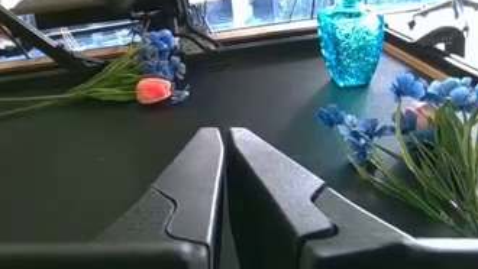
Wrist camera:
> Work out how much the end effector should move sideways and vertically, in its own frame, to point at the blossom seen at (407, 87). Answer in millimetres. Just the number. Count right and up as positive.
(200, -117)
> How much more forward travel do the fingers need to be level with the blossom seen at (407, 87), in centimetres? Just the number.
31.2
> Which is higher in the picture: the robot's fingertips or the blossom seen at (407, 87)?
the blossom seen at (407, 87)
